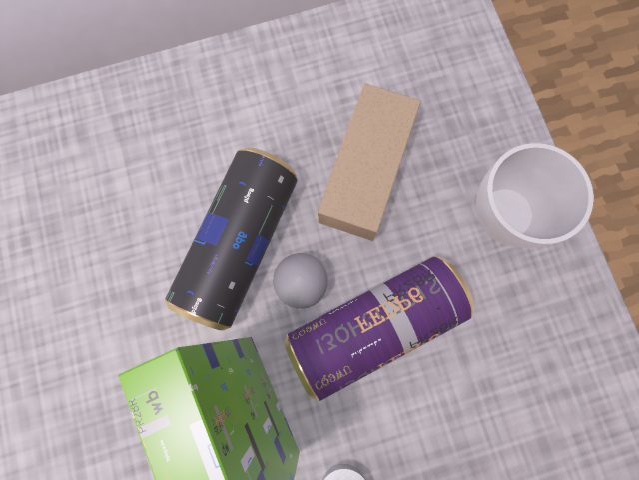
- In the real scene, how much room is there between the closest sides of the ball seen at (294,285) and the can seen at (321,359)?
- 0.010m
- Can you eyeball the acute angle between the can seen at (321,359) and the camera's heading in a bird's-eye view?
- 67 deg
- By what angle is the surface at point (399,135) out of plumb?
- 90 deg
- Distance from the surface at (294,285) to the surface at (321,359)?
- 0.056m
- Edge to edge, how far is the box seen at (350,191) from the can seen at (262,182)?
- 0.025m
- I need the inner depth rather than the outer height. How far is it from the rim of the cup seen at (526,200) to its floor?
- 0.058m
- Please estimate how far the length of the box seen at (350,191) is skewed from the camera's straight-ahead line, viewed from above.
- 23 deg
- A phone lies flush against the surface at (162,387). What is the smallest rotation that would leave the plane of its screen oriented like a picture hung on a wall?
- 90 deg
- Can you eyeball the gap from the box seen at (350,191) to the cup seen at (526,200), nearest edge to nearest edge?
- 0.062m
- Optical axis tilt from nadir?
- 11 deg
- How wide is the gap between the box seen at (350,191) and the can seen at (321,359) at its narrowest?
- 0.035m
